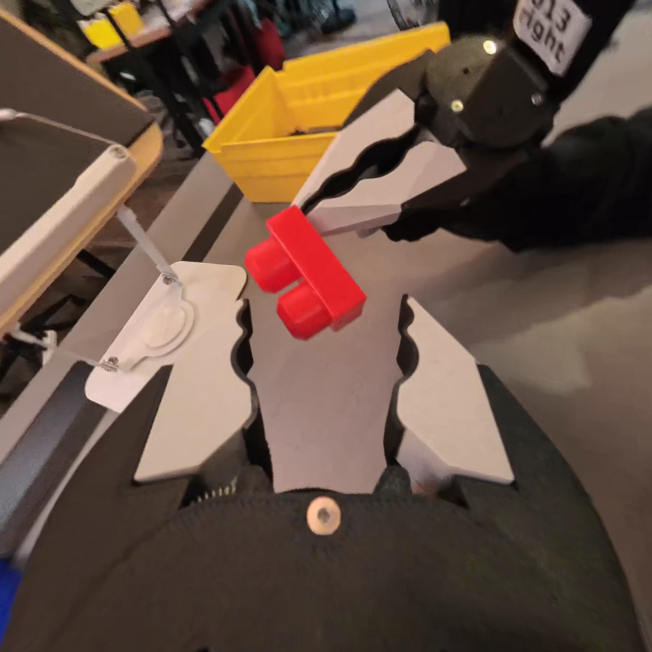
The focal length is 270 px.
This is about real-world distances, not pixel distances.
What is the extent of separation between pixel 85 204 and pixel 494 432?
0.311 metres

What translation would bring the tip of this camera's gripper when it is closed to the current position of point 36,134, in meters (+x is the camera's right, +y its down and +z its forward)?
(-0.244, -0.145, 0.078)

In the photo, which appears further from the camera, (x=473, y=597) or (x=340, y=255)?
(x=340, y=255)

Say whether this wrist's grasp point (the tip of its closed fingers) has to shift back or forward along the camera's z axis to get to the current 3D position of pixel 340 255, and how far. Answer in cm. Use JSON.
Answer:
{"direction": "forward", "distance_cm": 19.7}

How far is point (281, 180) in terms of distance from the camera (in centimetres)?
38.9

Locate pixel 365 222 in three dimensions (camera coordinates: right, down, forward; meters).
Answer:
(0.022, -0.057, 0.152)

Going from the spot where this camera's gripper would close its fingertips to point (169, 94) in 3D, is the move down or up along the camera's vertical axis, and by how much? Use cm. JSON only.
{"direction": "up", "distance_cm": 163.8}

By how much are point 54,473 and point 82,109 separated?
1.248ft

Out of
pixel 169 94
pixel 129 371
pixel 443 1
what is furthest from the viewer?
pixel 169 94

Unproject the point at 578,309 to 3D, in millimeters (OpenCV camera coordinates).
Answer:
(220, -14, 238)

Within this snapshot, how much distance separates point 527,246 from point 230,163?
15.33 inches

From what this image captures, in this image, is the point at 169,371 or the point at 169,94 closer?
the point at 169,371

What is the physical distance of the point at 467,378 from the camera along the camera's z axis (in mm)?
84

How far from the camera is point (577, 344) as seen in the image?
226 millimetres

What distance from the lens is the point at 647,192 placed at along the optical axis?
0.221 m

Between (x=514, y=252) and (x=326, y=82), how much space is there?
399 millimetres

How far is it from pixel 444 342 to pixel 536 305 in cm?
21.4

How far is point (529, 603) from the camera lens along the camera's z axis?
1.57 inches

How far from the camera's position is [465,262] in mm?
292

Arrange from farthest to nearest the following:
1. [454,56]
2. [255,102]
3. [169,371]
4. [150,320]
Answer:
1. [255,102]
2. [150,320]
3. [454,56]
4. [169,371]

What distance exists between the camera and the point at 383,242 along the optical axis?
33.9cm

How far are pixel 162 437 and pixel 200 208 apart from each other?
0.538 m

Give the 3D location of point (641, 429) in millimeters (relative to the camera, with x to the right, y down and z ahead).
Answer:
(218, 72, 189)

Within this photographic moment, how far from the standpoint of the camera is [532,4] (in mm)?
127

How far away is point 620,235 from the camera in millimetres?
253

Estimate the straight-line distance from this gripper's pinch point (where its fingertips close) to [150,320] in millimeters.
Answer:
331

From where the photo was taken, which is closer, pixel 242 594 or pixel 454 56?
pixel 242 594
